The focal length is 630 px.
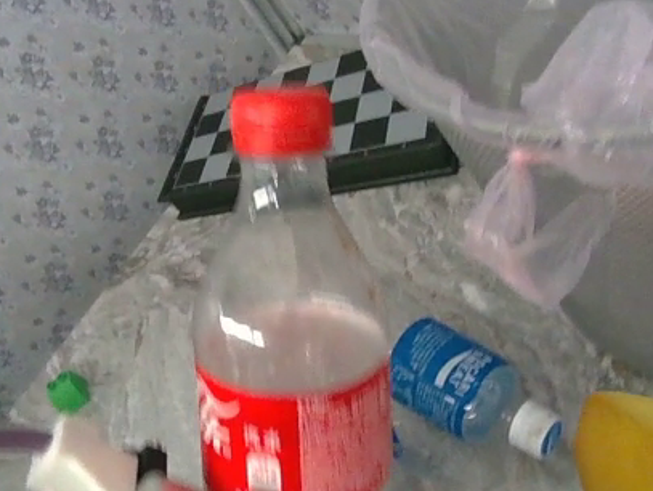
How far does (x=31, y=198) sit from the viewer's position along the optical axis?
28.53 inches

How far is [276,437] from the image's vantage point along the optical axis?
18.6 cm

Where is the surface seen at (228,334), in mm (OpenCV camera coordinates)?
(-29, 26, 186)

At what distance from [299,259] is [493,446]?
0.326 meters

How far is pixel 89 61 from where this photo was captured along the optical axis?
28.53 inches

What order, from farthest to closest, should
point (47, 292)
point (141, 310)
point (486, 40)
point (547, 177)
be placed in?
1. point (47, 292)
2. point (141, 310)
3. point (486, 40)
4. point (547, 177)

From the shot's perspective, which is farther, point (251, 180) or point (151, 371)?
point (151, 371)

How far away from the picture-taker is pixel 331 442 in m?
0.189

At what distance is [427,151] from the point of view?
1.930 ft

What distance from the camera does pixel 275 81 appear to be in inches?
30.29

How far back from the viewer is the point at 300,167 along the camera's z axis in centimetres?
18.0

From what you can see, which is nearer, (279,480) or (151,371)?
(279,480)

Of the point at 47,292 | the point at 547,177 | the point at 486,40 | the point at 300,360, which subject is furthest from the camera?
the point at 47,292

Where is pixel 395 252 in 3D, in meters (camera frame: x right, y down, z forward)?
(0.062, 0.006, 0.587)

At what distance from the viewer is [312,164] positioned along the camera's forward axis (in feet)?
0.596

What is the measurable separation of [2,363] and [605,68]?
770 mm

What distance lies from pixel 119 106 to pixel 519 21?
53.4 centimetres

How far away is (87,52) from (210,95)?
171 mm

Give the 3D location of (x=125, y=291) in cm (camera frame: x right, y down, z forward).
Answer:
(-24.2, 5.5, 74.7)

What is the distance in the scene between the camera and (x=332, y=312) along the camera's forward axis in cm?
18.5

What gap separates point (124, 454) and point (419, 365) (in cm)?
27.7

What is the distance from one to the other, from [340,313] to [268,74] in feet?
2.596

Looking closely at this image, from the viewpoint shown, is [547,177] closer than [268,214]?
No
